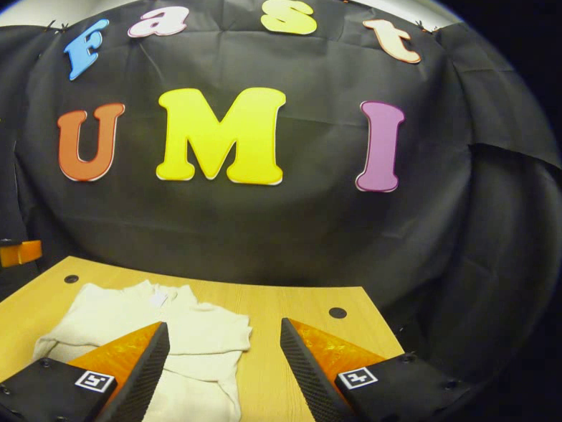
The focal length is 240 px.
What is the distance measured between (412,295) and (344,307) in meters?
0.435

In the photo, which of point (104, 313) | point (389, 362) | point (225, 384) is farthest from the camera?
point (104, 313)

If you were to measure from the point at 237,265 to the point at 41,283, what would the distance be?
2.362 feet

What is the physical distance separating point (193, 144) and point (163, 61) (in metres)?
0.363

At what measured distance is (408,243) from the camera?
0.753m

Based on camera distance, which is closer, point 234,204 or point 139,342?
point 139,342

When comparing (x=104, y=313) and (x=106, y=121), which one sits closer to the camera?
(x=104, y=313)

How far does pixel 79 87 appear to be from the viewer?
18.39 inches

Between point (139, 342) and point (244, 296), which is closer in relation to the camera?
point (139, 342)

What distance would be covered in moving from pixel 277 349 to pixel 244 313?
0.534 feet

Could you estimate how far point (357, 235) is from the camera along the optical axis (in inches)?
28.63

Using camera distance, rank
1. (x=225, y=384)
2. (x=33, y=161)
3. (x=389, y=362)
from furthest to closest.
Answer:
(x=33, y=161) → (x=225, y=384) → (x=389, y=362)

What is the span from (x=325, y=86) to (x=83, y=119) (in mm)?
800

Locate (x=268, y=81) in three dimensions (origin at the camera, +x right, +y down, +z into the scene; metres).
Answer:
(-0.012, -0.427, 0.578)

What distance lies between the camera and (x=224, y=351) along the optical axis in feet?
1.243

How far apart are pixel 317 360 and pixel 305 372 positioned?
0.41 inches

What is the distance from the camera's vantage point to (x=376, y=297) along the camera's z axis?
815mm

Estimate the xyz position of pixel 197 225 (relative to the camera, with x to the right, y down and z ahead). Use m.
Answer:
(-0.251, 0.050, 0.661)

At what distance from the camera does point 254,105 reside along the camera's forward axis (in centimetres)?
58.4

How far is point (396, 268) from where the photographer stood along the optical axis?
78.1cm

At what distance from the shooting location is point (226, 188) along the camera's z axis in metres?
0.635

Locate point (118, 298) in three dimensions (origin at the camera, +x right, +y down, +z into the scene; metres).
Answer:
(-0.441, 0.281, 0.483)

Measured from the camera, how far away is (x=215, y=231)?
2.206 feet
